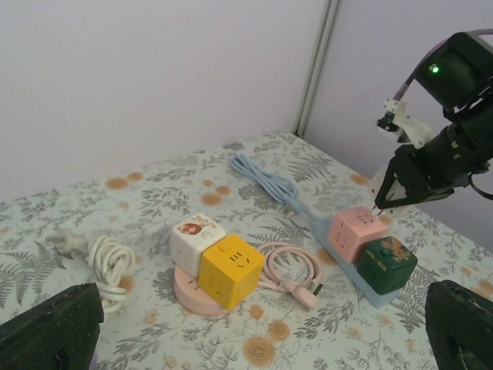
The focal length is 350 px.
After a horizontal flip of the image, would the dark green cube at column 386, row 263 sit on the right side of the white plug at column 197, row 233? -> No.
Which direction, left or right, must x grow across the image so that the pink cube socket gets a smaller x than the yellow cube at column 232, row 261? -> Left.
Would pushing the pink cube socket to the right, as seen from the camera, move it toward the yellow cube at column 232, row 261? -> No.
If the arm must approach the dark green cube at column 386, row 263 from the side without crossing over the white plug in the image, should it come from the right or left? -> Right.
